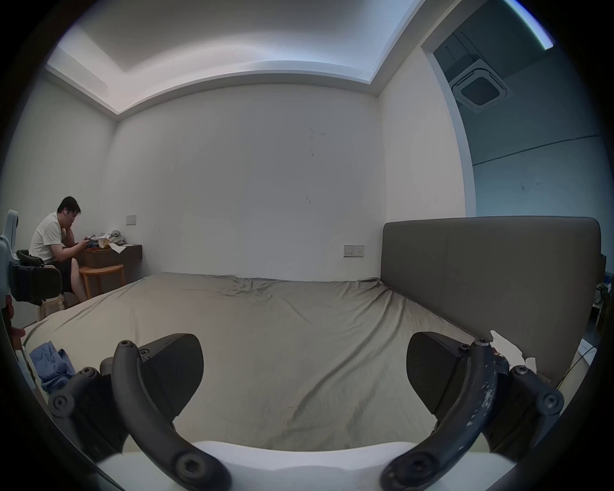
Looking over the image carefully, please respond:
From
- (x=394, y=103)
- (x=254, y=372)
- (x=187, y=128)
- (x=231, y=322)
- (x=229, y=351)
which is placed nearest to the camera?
(x=254, y=372)

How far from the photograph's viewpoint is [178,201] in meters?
1.294

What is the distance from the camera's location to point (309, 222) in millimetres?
1419

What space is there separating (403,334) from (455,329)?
274 millimetres

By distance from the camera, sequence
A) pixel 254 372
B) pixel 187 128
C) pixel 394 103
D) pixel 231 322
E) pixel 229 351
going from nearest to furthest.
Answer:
pixel 254 372 → pixel 229 351 → pixel 231 322 → pixel 394 103 → pixel 187 128

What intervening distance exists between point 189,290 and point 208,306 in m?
0.314

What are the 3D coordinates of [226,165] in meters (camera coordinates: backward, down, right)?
(-1.314, -0.666, -0.669)

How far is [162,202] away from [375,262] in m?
1.981

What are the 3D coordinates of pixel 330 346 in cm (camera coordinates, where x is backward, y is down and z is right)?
(-57.9, 35.9, 8.3)

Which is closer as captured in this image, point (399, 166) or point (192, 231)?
point (399, 166)

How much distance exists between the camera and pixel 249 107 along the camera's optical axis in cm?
128.4

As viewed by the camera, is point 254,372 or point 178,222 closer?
point 254,372

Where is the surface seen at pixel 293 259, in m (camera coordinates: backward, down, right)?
(-1.428, 0.104, -0.111)

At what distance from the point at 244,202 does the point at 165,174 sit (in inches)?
34.51

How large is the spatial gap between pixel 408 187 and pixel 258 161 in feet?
3.830

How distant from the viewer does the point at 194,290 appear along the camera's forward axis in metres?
1.009

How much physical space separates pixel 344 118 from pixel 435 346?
1.805 m

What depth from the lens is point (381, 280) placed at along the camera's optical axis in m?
1.416

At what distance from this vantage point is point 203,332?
1.917 feet

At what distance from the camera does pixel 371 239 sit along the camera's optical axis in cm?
146.9

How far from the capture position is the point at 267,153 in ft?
4.402

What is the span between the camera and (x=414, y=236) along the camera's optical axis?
3.287 ft
